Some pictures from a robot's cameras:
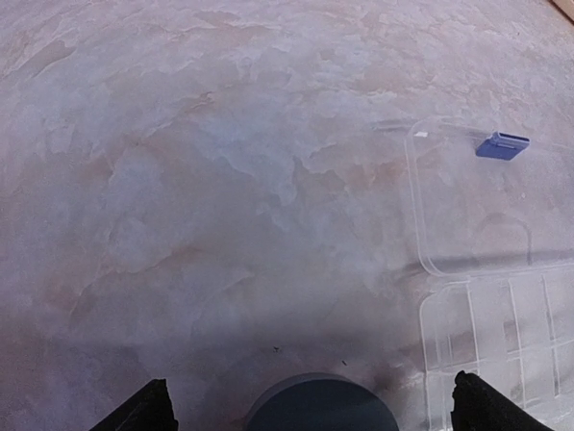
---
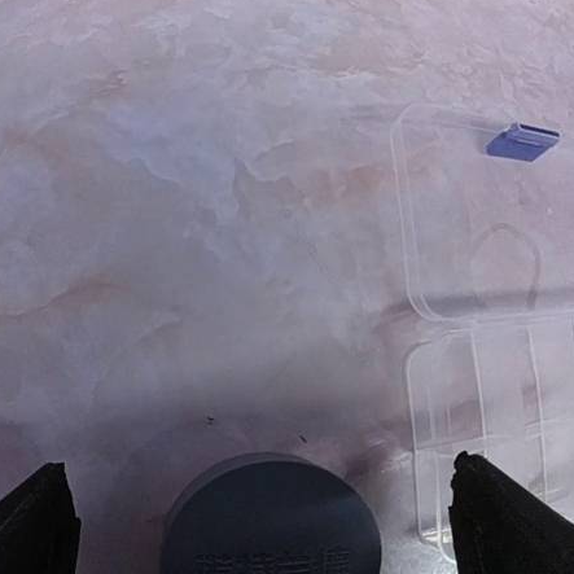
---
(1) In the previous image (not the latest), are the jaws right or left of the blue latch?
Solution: left
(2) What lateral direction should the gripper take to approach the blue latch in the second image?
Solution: right
